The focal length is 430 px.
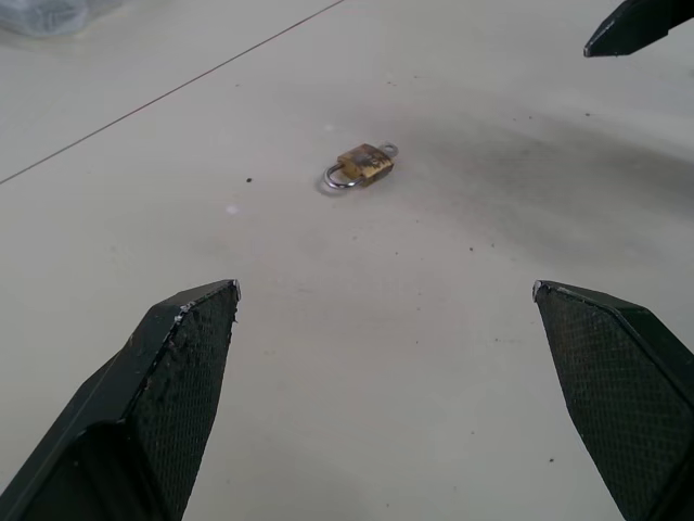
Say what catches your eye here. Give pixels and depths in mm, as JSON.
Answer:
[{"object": "brass padlock", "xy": [363, 165], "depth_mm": 233}]

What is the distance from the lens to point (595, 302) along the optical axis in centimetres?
7.9

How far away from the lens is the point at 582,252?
219 millimetres

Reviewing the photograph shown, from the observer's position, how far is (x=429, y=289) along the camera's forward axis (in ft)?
0.624

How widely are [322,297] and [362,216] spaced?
56 mm

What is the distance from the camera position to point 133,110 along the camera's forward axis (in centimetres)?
24.9

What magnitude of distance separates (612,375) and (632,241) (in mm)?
191

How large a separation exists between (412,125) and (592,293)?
0.683 feet

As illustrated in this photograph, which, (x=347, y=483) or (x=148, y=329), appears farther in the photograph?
(x=347, y=483)

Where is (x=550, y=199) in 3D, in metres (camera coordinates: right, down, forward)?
(0.117, -0.036, 0.244)

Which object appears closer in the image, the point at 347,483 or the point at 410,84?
the point at 347,483

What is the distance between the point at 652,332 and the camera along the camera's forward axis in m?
0.070

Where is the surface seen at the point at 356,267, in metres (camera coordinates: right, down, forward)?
(0.004, 0.002, 0.194)

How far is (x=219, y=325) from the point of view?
0.089 meters

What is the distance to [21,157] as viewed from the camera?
214mm

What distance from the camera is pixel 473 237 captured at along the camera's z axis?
0.710 ft

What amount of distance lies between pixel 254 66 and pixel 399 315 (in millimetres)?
211

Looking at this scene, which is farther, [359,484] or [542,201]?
[542,201]
